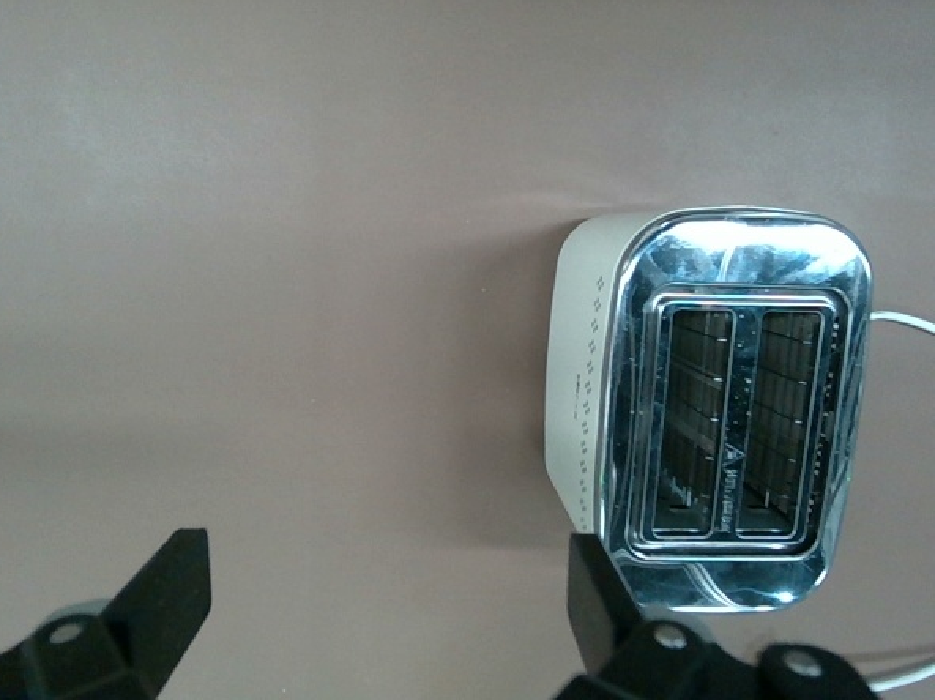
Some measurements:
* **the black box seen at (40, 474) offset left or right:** no black box in view
